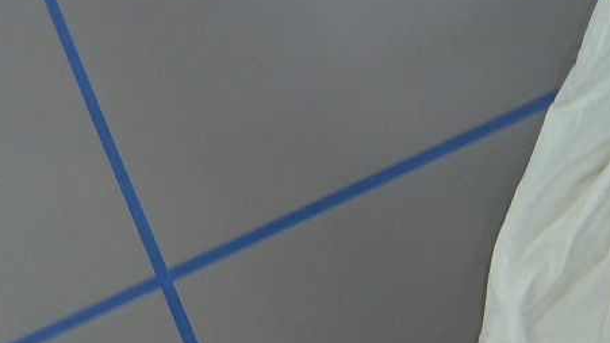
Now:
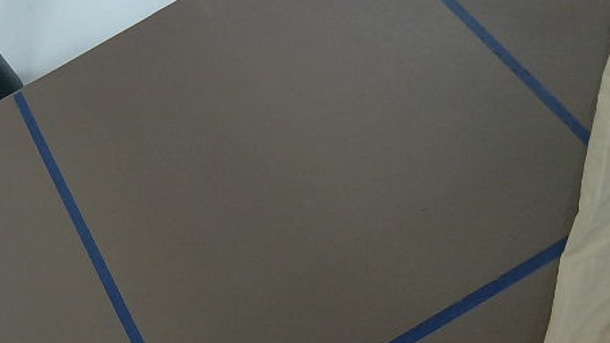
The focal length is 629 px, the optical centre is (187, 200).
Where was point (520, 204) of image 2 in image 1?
[520, 52]
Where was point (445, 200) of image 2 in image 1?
[445, 42]
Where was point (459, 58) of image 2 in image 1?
out of view
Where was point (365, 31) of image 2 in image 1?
out of view
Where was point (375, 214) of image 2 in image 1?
[371, 49]
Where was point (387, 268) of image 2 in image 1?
[375, 105]
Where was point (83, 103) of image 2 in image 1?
out of view
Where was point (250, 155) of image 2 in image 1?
out of view
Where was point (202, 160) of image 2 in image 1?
out of view
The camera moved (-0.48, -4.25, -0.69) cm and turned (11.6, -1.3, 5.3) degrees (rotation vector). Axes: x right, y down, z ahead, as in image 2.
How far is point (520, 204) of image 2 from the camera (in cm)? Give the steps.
Match in image 1: (520, 52)
Lens distortion: small
With the camera's turn undone = (520, 52) rotated by (-11.6, 1.3, -5.3) degrees = (519, 151)
Parallax in y = 151 - 204 = -53 px
Pixels from centre = 151 - 200 = -49 px
Depth = (focal length * move down - pixels from centre * move ahead) / parallax = (629 * (-4.25) - (-49) * (-0.69)) / (-53) = (-2673.25 - 33.81) / (-53) = -2707.06 / (-53) = 51.1 cm
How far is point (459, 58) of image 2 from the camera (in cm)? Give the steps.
Match in image 1: out of view, so can't triangulate
Estimated depth ~ 56.1 cm
